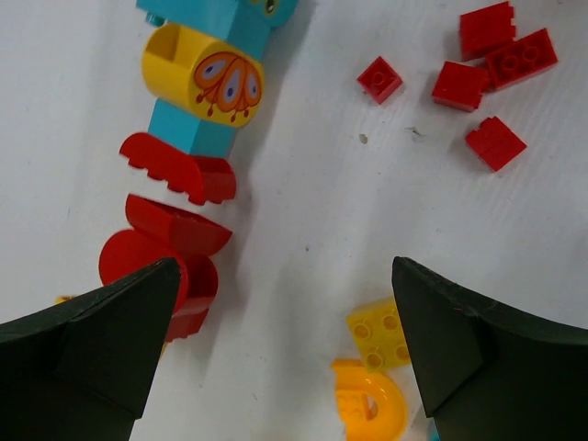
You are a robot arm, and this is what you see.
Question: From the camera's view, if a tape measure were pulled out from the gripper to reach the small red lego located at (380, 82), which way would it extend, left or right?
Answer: Right.

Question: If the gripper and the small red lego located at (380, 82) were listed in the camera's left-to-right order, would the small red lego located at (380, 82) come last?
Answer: Yes.

